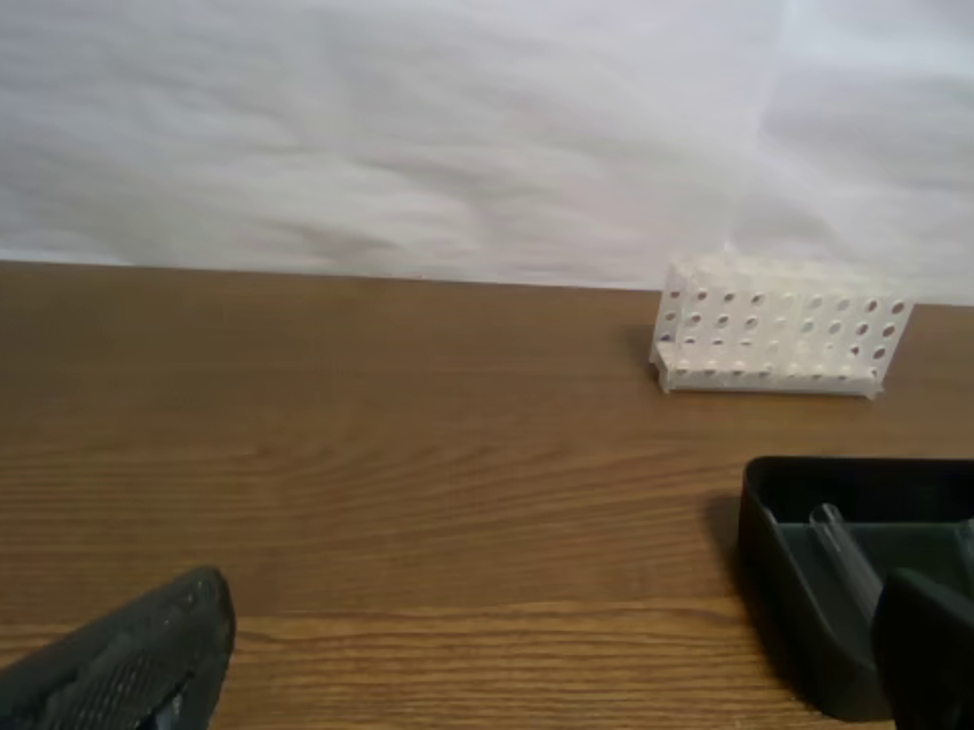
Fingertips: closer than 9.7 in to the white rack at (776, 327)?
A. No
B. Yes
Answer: A
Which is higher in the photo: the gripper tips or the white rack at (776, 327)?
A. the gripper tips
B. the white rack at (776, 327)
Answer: B
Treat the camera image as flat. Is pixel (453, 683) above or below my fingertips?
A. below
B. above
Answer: A
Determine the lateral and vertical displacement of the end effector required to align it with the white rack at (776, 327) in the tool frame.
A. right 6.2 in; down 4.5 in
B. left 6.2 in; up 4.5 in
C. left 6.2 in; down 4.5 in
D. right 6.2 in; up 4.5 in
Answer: A
